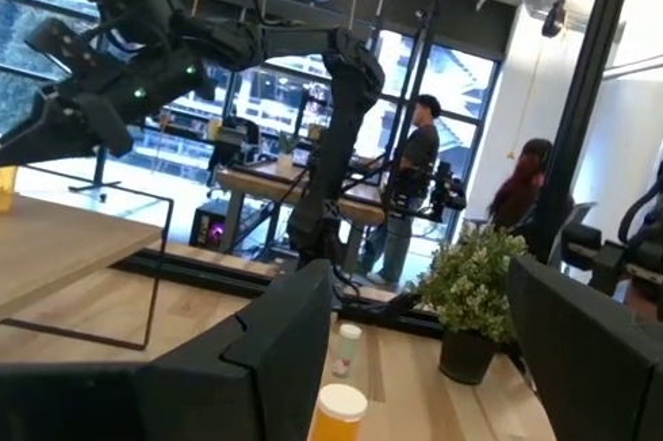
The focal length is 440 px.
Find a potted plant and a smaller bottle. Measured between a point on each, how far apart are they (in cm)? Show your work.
Potted plant: pixel (463, 286), depth ≈ 55.7 cm
Smaller bottle: pixel (349, 332), depth ≈ 55.2 cm
Difference across the image ≈ 15.5 cm
Depth difference = 55.7 − 55.2 = 0.5 cm
Distance = √(difference across the image² + depth difference²) = √(15.5² + 0.5²) = 15.5 cm
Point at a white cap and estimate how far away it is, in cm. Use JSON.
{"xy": [343, 402], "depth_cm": 38.9}
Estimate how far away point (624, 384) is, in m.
0.064
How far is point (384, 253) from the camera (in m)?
3.090
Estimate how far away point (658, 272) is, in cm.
38.0
